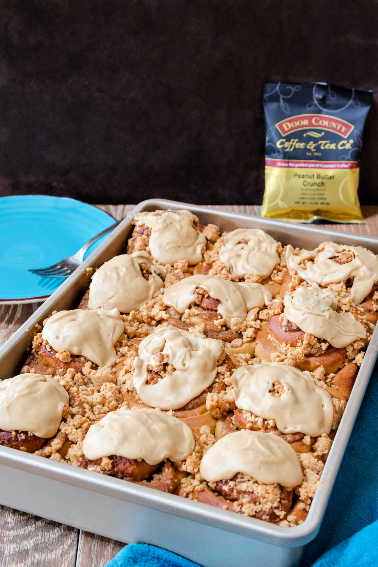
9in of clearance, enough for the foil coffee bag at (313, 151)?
Yes.
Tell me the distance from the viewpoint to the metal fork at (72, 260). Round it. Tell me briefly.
The metal fork at (72, 260) is at a depth of 32in.
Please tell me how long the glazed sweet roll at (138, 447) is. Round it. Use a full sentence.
The longest visible dimension of the glazed sweet roll at (138, 447) is 3in.
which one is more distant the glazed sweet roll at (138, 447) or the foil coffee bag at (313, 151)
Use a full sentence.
In this photo, of the glazed sweet roll at (138, 447) and the foil coffee bag at (313, 151), the more distant one is the foil coffee bag.
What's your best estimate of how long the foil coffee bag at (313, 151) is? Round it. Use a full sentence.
Tip to tip, the foil coffee bag at (313, 151) measures about 6in.
